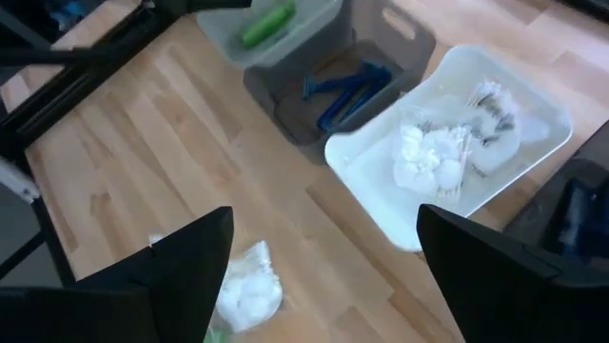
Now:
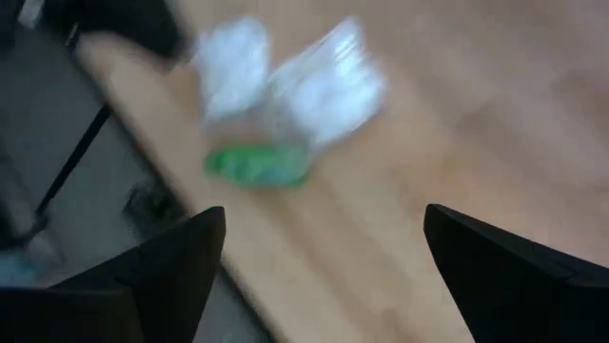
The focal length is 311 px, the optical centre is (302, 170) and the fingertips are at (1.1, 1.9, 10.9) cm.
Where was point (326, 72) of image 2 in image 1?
[254, 273]
